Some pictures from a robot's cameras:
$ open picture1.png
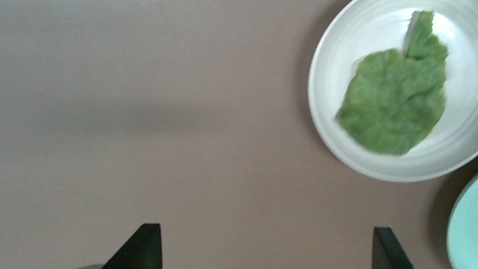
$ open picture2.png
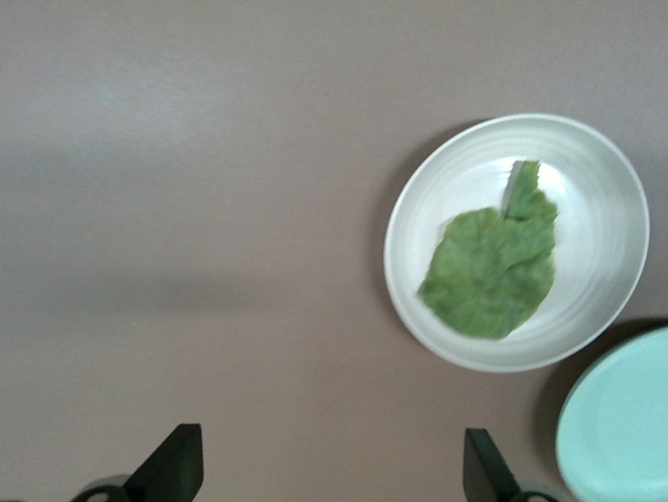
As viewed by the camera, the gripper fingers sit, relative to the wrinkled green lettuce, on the left.
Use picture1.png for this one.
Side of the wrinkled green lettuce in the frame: right.
